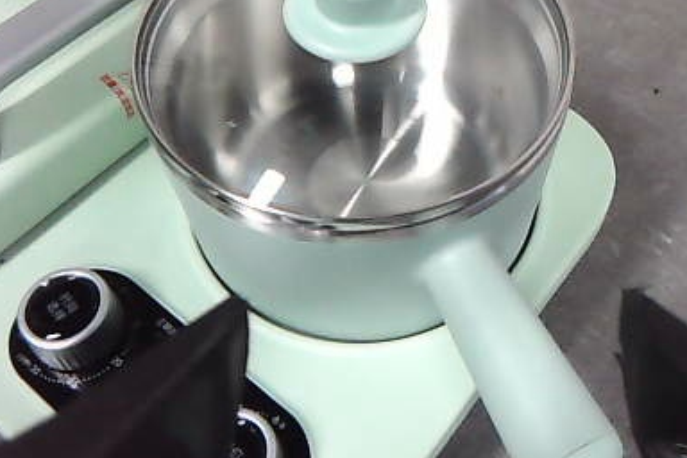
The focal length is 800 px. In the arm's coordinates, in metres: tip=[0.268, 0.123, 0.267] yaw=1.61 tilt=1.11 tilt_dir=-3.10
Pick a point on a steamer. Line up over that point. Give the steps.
Steamer: at (365, 279)
Where the gripper would land: below the image
Error right in the image ≈ -0.023 m
Error up in the image ≈ 0.084 m
Image right, in the arm's axes = (cos(yaw), sin(yaw)) = (cos(1.61), sin(1.61)) = (-0.039, 0.999)
Image up, in the arm's axes = (-sin(yaw), cos(yaw)) = (-0.999, -0.039)
Move = error right × image right + error up × image up = -0.023 × (-0.039, 0.999) + 0.084 × (-0.999, -0.039) = (-0.083, -0.026) m
Goal = tip + move = (0.268, 0.123) + (-0.083, -0.026) = (0.185, 0.097) m
Distance to move = √((-0.083)² + (-0.026)²) = 0.087 m
Lined up before the move (within 0.02 m)? 0.087 ≥ 0.02, so no
